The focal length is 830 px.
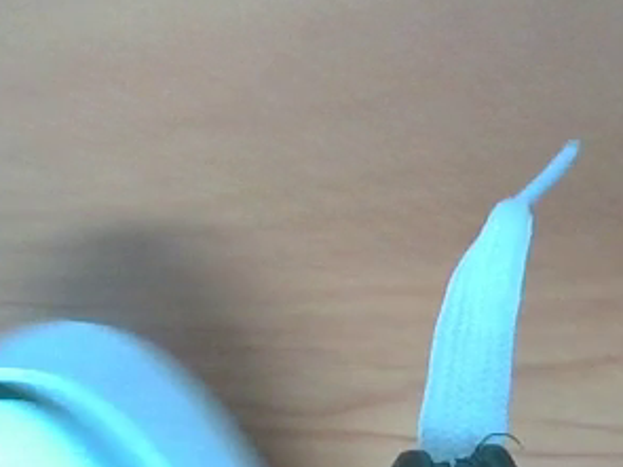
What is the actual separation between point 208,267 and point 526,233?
0.081m

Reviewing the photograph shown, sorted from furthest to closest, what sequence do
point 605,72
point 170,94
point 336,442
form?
1. point 170,94
2. point 336,442
3. point 605,72

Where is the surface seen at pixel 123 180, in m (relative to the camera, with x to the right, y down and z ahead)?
(-0.048, -0.014, 0.226)

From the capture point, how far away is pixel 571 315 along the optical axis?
17.1 cm

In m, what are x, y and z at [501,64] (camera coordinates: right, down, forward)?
(0.043, -0.038, 0.182)

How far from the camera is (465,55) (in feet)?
0.612

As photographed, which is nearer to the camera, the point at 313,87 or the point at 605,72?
the point at 605,72

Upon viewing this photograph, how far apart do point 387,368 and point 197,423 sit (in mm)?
42

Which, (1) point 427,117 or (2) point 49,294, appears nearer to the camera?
(1) point 427,117

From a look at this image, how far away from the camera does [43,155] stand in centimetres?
23.8

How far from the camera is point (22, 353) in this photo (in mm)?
183

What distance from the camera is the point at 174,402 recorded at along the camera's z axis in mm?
180

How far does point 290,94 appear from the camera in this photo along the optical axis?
206 millimetres

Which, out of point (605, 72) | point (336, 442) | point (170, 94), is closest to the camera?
point (605, 72)

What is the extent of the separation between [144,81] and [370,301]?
0.087 meters

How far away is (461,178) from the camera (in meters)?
0.185

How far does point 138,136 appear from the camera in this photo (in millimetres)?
225

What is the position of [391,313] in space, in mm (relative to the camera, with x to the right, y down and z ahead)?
(19, 18, 189)

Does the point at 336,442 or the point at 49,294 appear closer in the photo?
the point at 336,442

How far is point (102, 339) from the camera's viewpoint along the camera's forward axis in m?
0.188

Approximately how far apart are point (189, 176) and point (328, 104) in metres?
0.042

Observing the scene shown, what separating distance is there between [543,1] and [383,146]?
1.96 inches
